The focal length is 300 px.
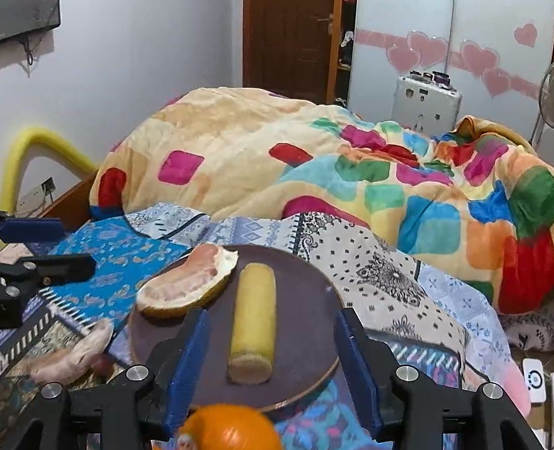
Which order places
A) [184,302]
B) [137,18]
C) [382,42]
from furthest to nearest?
[382,42], [137,18], [184,302]

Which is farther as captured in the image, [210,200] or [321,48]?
[321,48]

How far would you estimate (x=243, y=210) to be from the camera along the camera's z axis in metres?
0.501

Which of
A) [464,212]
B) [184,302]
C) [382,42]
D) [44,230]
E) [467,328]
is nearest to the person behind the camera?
[44,230]

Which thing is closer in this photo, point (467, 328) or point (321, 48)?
point (467, 328)

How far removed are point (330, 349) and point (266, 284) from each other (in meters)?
0.080

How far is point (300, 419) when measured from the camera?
0.631 ft

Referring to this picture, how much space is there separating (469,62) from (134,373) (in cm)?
210.2

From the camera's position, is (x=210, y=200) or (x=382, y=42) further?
(x=382, y=42)

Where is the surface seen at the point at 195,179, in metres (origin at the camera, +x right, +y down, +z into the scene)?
(-0.156, -0.089, 0.567)

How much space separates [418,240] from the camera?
475 millimetres

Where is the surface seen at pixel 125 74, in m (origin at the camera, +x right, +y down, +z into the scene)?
(-0.820, -0.840, 1.359)

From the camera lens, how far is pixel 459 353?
241 millimetres

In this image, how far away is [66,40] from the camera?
0.918 meters

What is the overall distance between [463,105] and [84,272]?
2.066 metres

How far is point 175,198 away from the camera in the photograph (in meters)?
0.557

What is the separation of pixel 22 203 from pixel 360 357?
1.419 meters

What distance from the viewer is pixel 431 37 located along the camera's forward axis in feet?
4.653

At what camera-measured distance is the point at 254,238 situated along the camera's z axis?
46.1cm

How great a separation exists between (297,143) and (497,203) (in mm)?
475

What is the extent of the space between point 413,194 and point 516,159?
320 mm

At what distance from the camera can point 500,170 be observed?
56.7cm

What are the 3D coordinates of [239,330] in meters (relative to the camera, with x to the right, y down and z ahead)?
(-0.029, 0.081, 0.221)
